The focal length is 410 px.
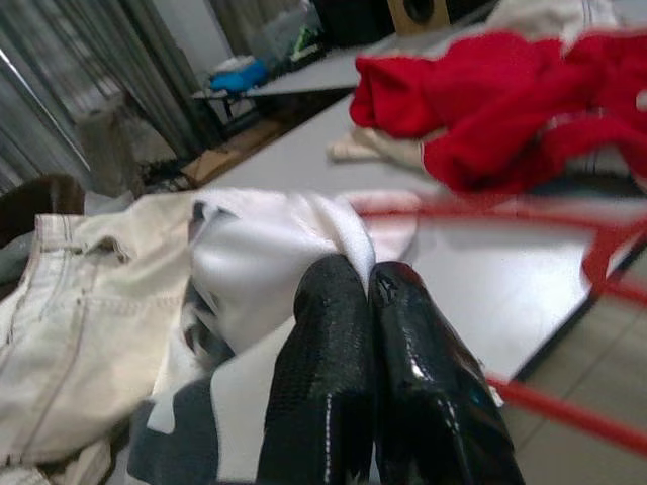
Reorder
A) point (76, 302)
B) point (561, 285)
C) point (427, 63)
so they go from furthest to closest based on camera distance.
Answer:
point (427, 63)
point (76, 302)
point (561, 285)

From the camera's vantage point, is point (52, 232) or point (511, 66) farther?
point (52, 232)

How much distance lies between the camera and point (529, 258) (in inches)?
12.97

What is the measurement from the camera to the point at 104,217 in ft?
1.745

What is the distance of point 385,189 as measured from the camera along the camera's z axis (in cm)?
50.3

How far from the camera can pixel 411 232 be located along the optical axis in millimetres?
394

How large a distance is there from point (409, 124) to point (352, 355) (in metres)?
0.481

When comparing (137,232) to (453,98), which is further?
(137,232)

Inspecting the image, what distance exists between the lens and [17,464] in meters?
0.270

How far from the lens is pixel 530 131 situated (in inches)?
13.54

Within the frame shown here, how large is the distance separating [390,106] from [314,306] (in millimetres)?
536

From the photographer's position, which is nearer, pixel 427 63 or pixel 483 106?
pixel 483 106

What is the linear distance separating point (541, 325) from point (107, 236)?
46.5 centimetres

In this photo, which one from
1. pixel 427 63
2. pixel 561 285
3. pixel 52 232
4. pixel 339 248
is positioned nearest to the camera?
pixel 339 248

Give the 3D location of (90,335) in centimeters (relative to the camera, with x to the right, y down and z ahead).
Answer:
(-19.5, 7.9, 33.9)

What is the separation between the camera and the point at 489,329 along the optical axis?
0.985 feet

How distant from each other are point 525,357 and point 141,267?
0.337 metres

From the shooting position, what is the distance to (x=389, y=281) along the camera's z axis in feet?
0.264

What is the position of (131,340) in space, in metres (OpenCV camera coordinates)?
(-0.166, 0.085, 0.350)

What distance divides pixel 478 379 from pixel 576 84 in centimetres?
35.6

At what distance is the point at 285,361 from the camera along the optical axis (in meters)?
0.064

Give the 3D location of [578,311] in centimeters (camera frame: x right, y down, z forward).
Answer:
(17.5, 4.9, 28.6)

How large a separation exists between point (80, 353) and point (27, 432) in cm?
6.1
